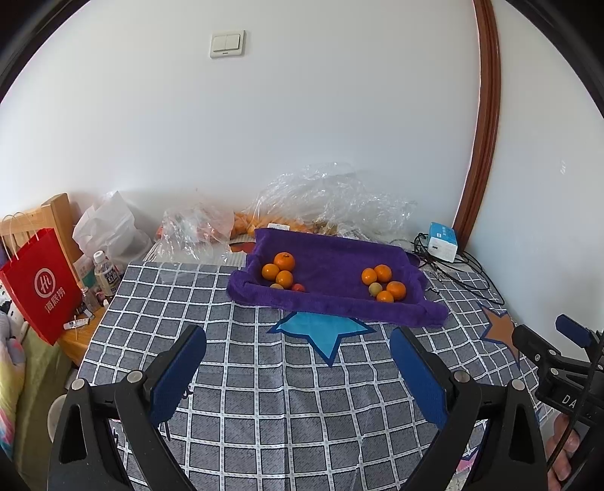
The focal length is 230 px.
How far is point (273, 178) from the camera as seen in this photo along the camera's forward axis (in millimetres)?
599

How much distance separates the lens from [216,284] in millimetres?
419

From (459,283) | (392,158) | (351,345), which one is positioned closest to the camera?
(351,345)

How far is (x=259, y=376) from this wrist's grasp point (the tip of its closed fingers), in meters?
0.199

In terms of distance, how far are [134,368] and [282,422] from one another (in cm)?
22.0

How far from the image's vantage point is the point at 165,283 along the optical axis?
39.8 cm

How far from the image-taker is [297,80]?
1.488 ft

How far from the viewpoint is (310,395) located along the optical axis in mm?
264

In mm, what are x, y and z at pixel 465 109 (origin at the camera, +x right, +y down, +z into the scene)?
(537, -488, 471)

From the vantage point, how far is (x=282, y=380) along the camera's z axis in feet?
0.901

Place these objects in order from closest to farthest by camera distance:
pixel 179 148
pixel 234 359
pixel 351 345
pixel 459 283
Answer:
pixel 234 359 < pixel 351 345 < pixel 459 283 < pixel 179 148

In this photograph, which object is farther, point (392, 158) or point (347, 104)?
point (392, 158)

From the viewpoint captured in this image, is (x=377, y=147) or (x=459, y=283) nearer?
(x=459, y=283)

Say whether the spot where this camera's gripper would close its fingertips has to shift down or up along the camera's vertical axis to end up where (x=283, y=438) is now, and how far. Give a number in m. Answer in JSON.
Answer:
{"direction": "down", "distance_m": 0.167}

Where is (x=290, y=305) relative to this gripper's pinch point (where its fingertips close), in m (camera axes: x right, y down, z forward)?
(-0.012, 0.036, 0.251)

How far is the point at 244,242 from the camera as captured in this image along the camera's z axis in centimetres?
56.0

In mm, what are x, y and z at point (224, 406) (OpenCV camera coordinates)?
(-90, 178, 235)

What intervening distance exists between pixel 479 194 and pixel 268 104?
27.96 inches

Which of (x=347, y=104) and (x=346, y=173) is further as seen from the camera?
(x=346, y=173)

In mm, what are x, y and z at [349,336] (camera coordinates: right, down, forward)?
(83, 119, 355)

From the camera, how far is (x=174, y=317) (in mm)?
343

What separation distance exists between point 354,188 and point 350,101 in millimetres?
246

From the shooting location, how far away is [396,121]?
0.516 meters

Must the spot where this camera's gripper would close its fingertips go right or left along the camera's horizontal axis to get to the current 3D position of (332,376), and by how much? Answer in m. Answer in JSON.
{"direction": "right", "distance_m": 0.047}

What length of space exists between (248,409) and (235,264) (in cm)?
31.2

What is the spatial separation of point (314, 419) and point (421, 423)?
0.149 metres

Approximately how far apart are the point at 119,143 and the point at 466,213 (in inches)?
45.62
